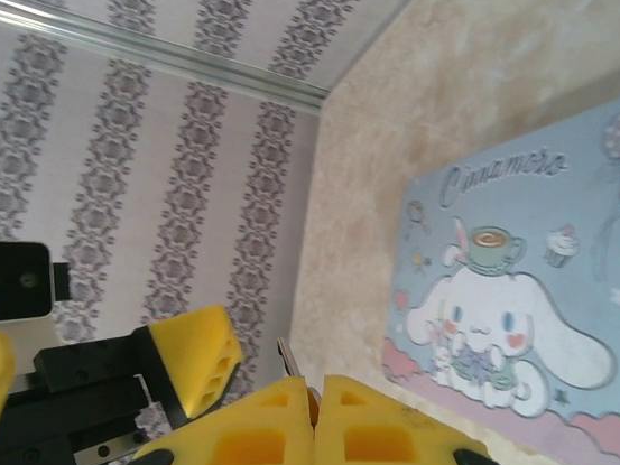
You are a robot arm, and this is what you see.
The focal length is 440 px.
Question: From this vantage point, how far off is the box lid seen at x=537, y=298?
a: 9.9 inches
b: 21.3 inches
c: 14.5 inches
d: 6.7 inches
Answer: d

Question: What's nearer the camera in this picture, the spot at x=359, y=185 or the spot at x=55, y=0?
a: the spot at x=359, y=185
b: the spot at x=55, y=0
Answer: a

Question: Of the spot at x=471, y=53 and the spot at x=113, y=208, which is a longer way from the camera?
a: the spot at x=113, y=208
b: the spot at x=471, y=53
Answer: a

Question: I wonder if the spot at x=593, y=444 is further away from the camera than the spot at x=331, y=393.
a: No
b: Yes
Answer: b

